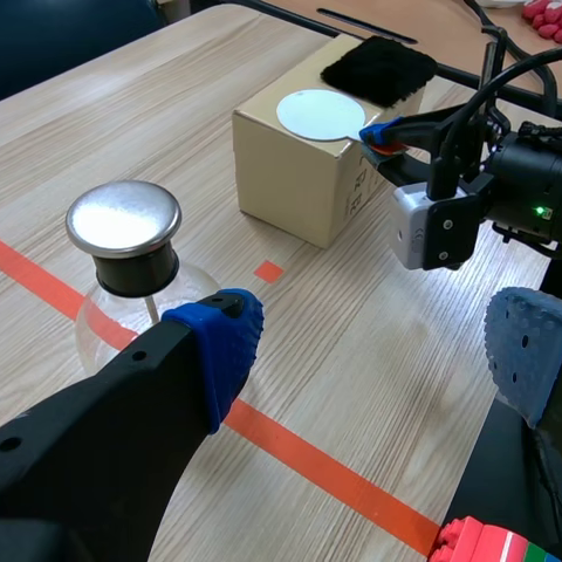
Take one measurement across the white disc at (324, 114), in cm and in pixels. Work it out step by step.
Real span ~ 6.8 cm
Endpoints: (278, 114), (364, 114)
Apparent span = 364 - 278 = 86 px
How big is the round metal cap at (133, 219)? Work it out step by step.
Real span ~ 4.9 cm
Endpoints: (66, 219), (180, 219)
Apparent span = 180 - 66 = 114 px
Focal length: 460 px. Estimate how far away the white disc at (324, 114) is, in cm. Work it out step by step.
Distance = focal length * real span / apparent span = 460 * 6.8 / 86 = 36.4 cm
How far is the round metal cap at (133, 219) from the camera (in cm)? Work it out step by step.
Distance = focal length * real span / apparent span = 460 * 4.9 / 114 = 19.8 cm
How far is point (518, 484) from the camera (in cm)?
31.0
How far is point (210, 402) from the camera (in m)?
0.11
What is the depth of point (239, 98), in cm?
55.1
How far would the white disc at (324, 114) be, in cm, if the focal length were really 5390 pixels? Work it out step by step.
Distance = focal length * real span / apparent span = 5390 * 6.8 / 86 = 426.2 cm
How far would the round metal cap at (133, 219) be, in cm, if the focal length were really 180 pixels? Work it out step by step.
Distance = focal length * real span / apparent span = 180 * 4.9 / 114 = 7.7 cm
